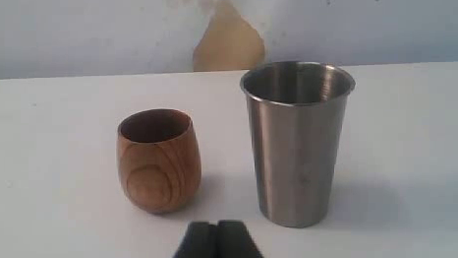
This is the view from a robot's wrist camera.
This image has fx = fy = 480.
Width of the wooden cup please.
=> 6.8 cm
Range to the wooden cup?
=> 37.8 cm
